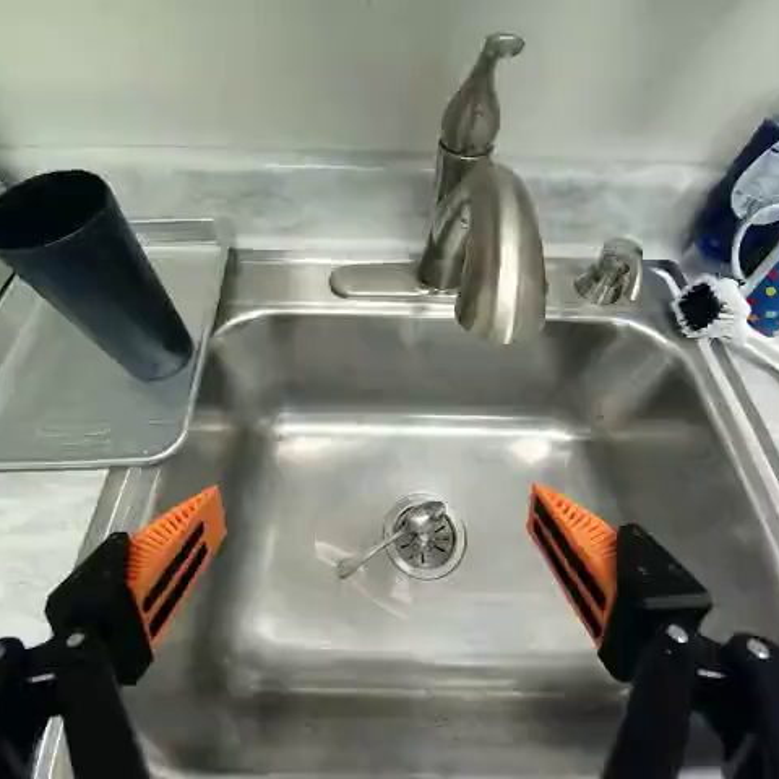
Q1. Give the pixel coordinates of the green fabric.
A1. Not in frame

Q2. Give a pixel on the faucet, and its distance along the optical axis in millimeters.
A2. x=497, y=262, 203 millimetres

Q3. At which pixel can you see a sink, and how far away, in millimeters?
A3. x=325, y=641, 450 millimetres

